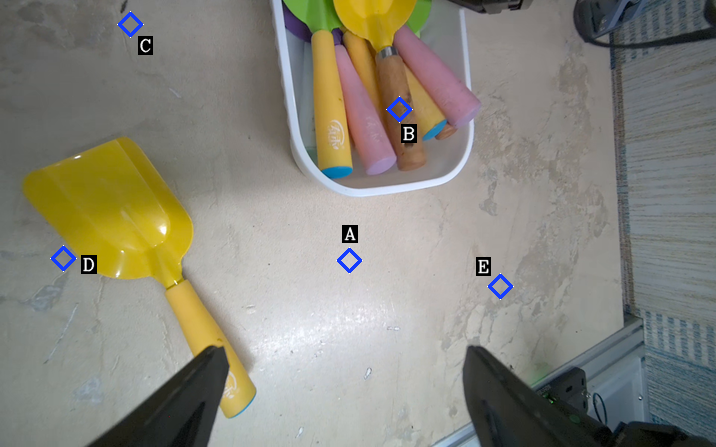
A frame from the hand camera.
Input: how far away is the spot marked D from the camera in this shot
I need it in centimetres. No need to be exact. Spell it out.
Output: seventeen centimetres
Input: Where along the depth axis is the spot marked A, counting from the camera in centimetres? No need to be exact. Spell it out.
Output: twenty-five centimetres
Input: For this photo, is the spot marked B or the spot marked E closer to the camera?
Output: the spot marked B
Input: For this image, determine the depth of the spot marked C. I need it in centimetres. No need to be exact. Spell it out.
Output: eighteen centimetres
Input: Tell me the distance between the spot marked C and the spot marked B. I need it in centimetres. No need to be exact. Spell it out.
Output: twenty centimetres
